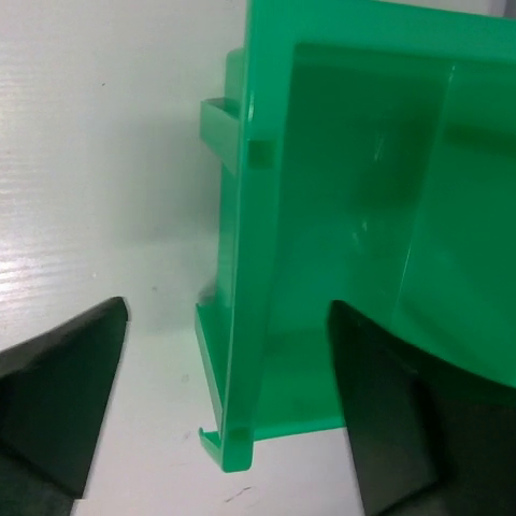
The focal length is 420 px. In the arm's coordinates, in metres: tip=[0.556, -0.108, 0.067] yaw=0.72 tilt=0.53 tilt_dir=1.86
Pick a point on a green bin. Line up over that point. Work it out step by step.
Green bin: pixel (372, 161)
Spot straight below the gripper: (225, 308)
Gap right in the picture ≈ 0.077 m
Gap up in the picture ≈ 0.040 m
Picture right, in the arm's axes = (cos(yaw), sin(yaw)) = (cos(0.72), sin(0.72)) = (0.752, 0.659)
Picture up, in the arm's axes = (-sin(yaw), cos(yaw)) = (-0.659, 0.752)
Move = gap right * picture right + gap up * picture up = 0.077 * (0.752, 0.659) + 0.040 * (-0.659, 0.752) = (0.032, 0.081) m
New position = tip + move = (0.556, -0.108) + (0.032, 0.081) = (0.588, -0.027) m
Distance to move = sqrt(0.032^2 + 0.081^2) = 0.087 m
Lined up already (within 0.02 m)? 0.087 >= 0.02, so no
